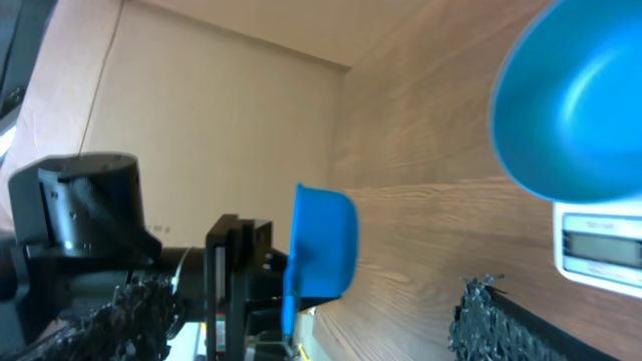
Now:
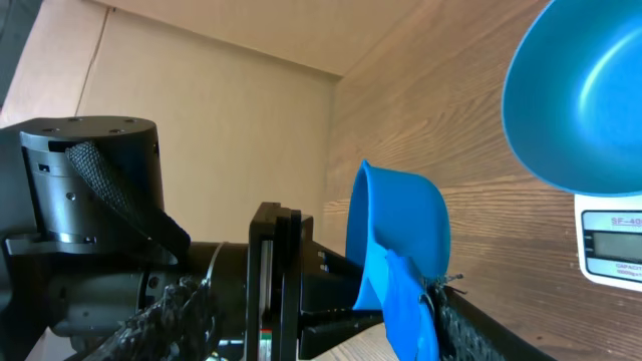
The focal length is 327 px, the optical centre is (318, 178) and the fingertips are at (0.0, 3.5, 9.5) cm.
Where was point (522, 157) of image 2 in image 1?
[507, 165]
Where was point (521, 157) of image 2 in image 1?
[506, 165]
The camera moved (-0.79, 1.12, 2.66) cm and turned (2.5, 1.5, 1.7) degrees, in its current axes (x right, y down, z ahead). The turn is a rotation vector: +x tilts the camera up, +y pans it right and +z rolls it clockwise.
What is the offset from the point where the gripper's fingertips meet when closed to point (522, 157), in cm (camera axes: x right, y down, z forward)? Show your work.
Match in image 1: (507, 165)
Lens distortion: small
Corrected for the turn = (507, 165) rotated by (-2.5, -1.5, -1.7) degrees = (495, 174)
Parallax in x = 495 - 522 = -27 px
Pixels from centre = 495 - 318 = 177 px
Depth = (focal length * move right - pixels from centre * move ahead) / parallax = (327 * (-0.79) - 177 * 2.66) / (-27) = (-258.33 - 470.82) / (-27) = -729.15 / (-27) = 27.0 cm
Right of the camera: about 17.0 cm
Down from the camera: about -1.8 cm
From the fingertips = (right, down, depth) - fingertips = (17.0, -1.8, 27.0) - (0.0, 3.5, 9.5) = (17.0, -5.3, 17.5) cm
Would closing now pinch that exact spot? no
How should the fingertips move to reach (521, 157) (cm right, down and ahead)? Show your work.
Match in image 1: (506, 165)
Lens distortion: small
Corrected for the turn = (506, 165) rotated by (-2.5, -1.5, -1.7) degrees = (494, 174)
Parallax in x = 494 - 521 = -27 px
Pixels from centre = 494 - 318 = 176 px
Depth = (focal length * move right - pixels from centre * move ahead) / parallax = (327 * (-0.79) - 176 * 2.66) / (-27) = (-258.33 - 468.16) / (-27) = -726.49 / (-27) = 26.9 cm
Right of the camera: about 16.9 cm
Down from the camera: about -1.7 cm
From the fingertips = (right, down, depth) - fingertips = (16.9, -1.7, 26.9) - (0.0, 3.5, 9.5) = (16.9, -5.2, 17.4) cm
Would closing now pinch that exact spot? no
